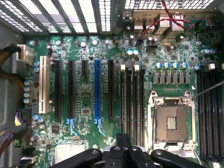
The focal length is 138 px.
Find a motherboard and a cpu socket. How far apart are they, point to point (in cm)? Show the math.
Motherboard: pixel (87, 88), depth ≈ 21.9 cm
Cpu socket: pixel (172, 122), depth ≈ 21.8 cm
Gap in the image plane ≈ 14.5 cm
Depth gap = 21.9 - 21.8 = 0.1 cm
Total distance = sqrt(gap in the image plane^2 + depth gap^2) = sqrt(14.5^2 + 0.1^2) = 14.5 cm
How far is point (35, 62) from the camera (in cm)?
21.2
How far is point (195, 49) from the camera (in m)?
0.23
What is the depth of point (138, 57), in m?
0.22
